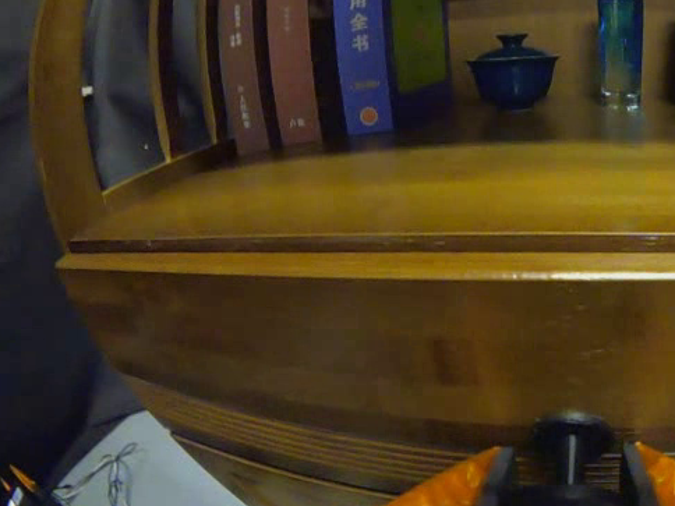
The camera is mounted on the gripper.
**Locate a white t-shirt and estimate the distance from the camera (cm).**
This image doesn't seem to have a white t-shirt in it.

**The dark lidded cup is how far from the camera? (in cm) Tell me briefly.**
From where the picture was taken, the dark lidded cup is about 31.9 cm away.

